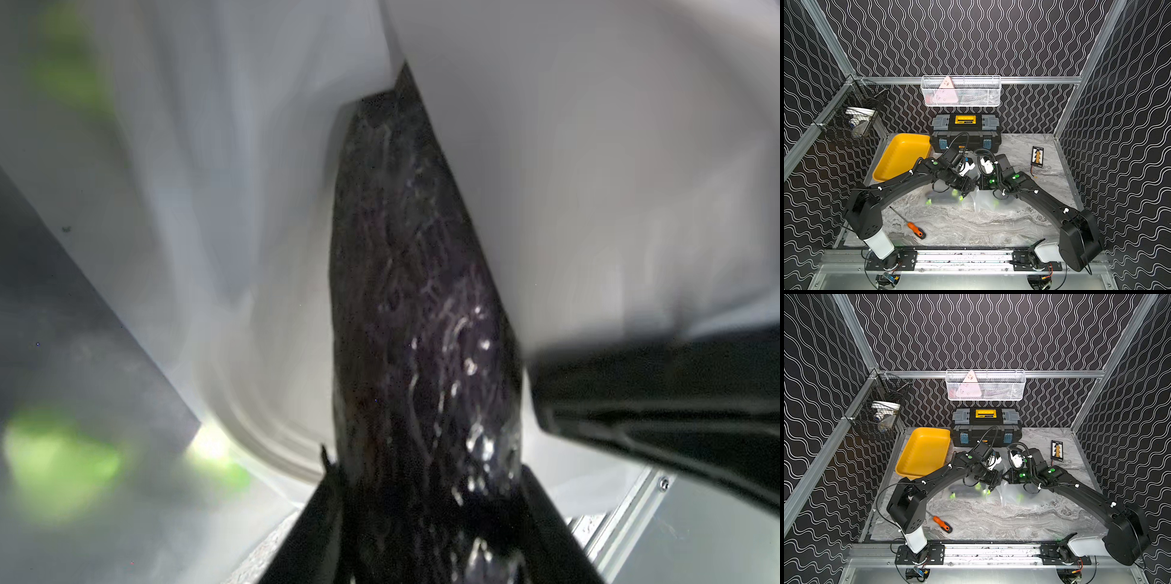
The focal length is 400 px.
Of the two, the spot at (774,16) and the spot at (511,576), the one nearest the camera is the spot at (511,576).
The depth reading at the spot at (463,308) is 8 cm.
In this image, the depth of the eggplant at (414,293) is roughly 8 cm.
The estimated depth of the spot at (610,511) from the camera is 32 cm.
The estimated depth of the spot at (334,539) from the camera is 8 cm.
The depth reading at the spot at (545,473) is 28 cm.
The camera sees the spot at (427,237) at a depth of 8 cm.
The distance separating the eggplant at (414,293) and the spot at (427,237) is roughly 1 cm.
